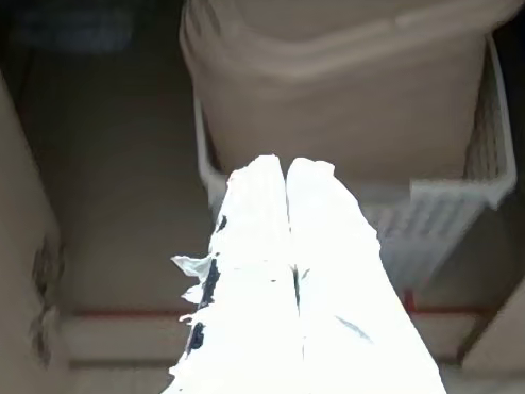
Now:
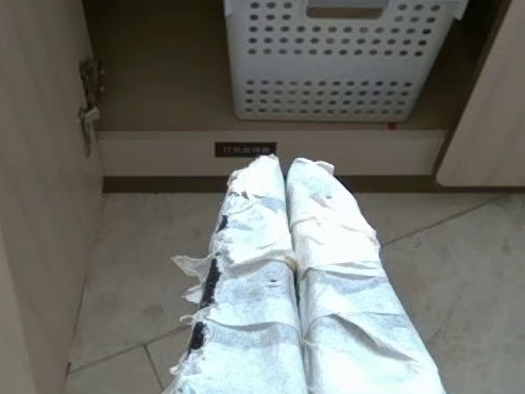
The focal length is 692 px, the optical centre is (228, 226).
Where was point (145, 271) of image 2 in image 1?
out of view
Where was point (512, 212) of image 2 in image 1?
out of view
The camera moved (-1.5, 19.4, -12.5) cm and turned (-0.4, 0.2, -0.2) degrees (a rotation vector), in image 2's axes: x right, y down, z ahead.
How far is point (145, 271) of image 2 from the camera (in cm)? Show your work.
In image 1: out of view, so can't triangulate
Depth ≈ 82.8 cm
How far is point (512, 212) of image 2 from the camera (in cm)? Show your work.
In image 1: out of view, so can't triangulate
Depth ≈ 88.2 cm
